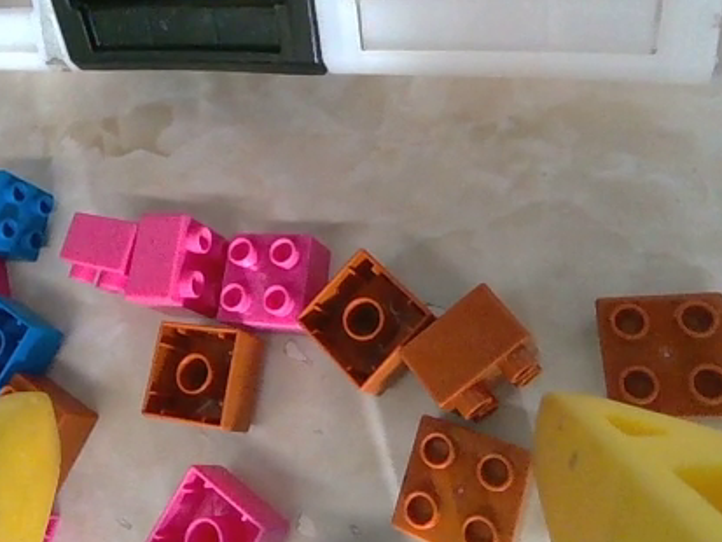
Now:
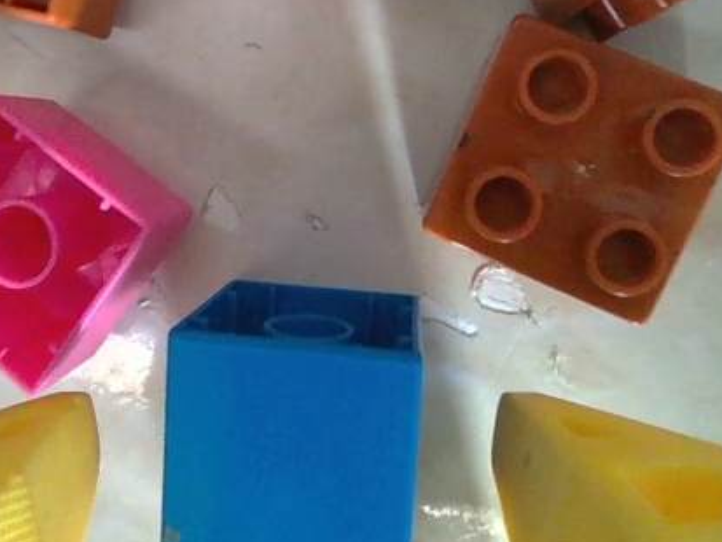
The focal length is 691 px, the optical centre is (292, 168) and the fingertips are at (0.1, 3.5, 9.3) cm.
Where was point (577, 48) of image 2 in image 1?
[443, 431]
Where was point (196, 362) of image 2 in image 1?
out of view
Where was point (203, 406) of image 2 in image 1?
out of view
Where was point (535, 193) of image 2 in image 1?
[433, 503]
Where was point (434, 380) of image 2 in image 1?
out of view
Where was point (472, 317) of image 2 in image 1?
out of view
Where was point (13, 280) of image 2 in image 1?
out of view
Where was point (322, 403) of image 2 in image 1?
out of view
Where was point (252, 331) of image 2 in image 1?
out of view
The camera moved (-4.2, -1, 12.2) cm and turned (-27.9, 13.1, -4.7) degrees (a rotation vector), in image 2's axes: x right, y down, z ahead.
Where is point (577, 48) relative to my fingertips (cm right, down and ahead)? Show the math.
Match in image 1: (443, 431)
Lens distortion: small
Corrected for the turn = (443, 431) rotated by (27.9, -13.1, 4.7) degrees = (269, 84)
Parallax in x = 269 − 577 = -308 px
Pixels from centre = 269 − 292 = -23 px
Depth = (focal length × move right − pixels from centre × move ahead) / parallax = (691 × (-4.2) − (-23) × 12.2) / (-308) = (-2902.2 − (-280.6)) / (-308) = -2621.6 / (-308) = 8.5 cm
Right of the camera = (x − centre x) × depth / focal length = (577 − 292) × 8.5 / 691 = 3.5 cm
Down from the camera = (y − centre y) × depth / focal length = (48 − 168) × 8.5 / 691 = -1.5 cm
From the fingertips = (right, down, depth) − fingertips = (3.5, -1.5, 8.5) − (0.1, 3.5, 9.3) = (3.4, -5.0, -0.8) cm
Between the fingers? no
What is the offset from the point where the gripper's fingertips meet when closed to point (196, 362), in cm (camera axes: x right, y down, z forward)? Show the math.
Match in image 1: out of view, so can't triangulate
Depth by eye ≈ 8.4 cm
Right of the camera = (x − centre x) × depth / focal length = (196 − 292) × 8.4 / 691 = -1.2 cm
Down from the camera = (y − centre y) × depth / focal length = (362 − 168) × 8.4 / 691 = 2.4 cm
From the fingertips = (right, down, depth) − fingertips = (-1.2, 2.4, 8.4) − (0.1, 3.5, 9.3) = (-1.3, -1.1, -0.9) cm
Between the fingers? maybe
